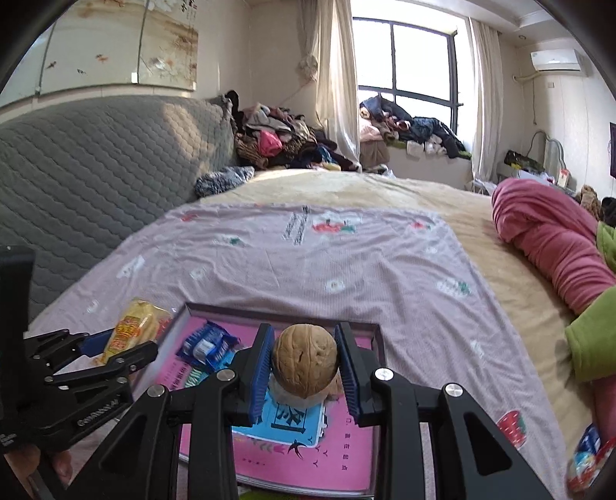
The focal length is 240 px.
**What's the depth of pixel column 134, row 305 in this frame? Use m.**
about 0.176 metres

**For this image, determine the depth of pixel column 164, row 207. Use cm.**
about 85.2 centimetres

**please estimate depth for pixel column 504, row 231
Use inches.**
about 21.3 inches

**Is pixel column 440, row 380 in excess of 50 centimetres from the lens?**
no

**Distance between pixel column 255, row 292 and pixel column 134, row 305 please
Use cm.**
about 22.6 centimetres

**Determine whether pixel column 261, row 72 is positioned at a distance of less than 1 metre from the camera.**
no

